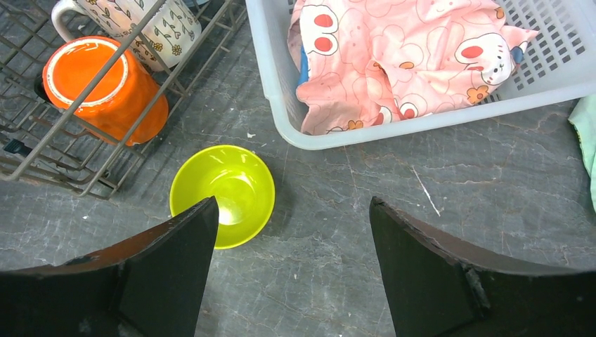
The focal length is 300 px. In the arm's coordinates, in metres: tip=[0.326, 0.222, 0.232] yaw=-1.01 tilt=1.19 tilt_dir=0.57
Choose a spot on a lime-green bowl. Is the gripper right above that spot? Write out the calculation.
Lime-green bowl: at (224, 172)
Spot straight below the gripper: (297, 239)
Gap right in the image ~ -0.089 m
Gap up in the image ~ 0.078 m
Image right, in the arm's axes = (cos(yaw), sin(yaw)) = (cos(-1.01), sin(-1.01)) = (0.532, -0.847)
Image up, in the arm's axes = (-sin(yaw), cos(yaw)) = (0.847, 0.532)
Move = gap right * image right + gap up * image up = -0.089 * (0.532, -0.847) + 0.078 * (0.847, 0.532) = (0.019, 0.117) m
Goal = tip + move = (0.326, 0.222) + (0.019, 0.117) = (0.345, 0.339) m
Distance to move = sqrt(0.019**2 + 0.117**2) = 0.119 m
Lined up (within 0.02 m)? 0.119 >= 0.02, so no
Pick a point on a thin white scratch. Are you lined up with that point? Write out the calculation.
Thin white scratch: at (412, 166)
Spot straight below the gripper: (297, 239)
Gap right in the image ~ 0.145 m
Gap up in the image ~ 0.090 m
Image right, in the arm's axes = (cos(yaw), sin(yaw)) = (cos(-1.01), sin(-1.01)) = (0.532, -0.847)
Image up, in the arm's axes = (-sin(yaw), cos(yaw)) = (0.847, 0.532)
Move = gap right * image right + gap up * image up = 0.145 * (0.532, -0.847) + 0.090 * (0.847, 0.532) = (0.153, -0.075) m
Goal = tip + move = (0.326, 0.222) + (0.153, -0.075) = (0.479, 0.147) m
Distance to move = sqrt(0.153**2 + (-0.075)**2) = 0.170 m
Lined up (within 0.02 m)? 0.170 >= 0.02, so no
